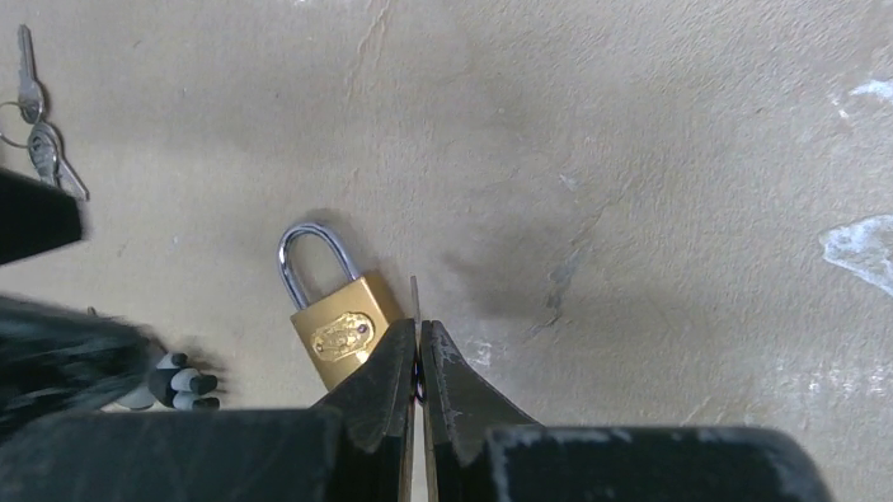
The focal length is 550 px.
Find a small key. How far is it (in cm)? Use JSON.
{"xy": [29, 94], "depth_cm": 23.4}
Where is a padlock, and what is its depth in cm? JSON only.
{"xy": [339, 323], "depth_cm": 17.9}
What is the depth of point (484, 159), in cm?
16.5
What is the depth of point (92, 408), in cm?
10.1
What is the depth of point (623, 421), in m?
0.16
